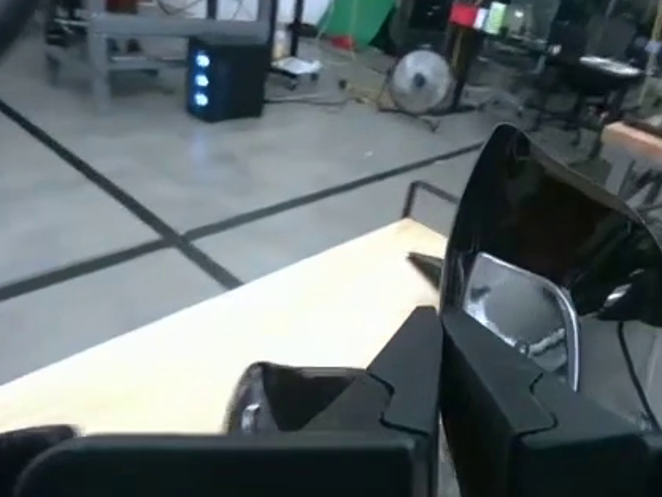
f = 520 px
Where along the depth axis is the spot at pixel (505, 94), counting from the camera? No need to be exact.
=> 4.7 m
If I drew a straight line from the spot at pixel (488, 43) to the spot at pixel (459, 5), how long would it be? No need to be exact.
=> 0.4 m
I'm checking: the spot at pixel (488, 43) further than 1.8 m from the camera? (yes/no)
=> yes
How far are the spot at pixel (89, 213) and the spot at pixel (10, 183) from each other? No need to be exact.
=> 0.4 m
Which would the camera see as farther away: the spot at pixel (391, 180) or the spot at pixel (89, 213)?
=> the spot at pixel (391, 180)
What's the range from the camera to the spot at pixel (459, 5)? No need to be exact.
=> 4.1 m
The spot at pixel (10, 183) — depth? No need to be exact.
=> 2.3 m
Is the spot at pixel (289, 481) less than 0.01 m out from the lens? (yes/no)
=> no
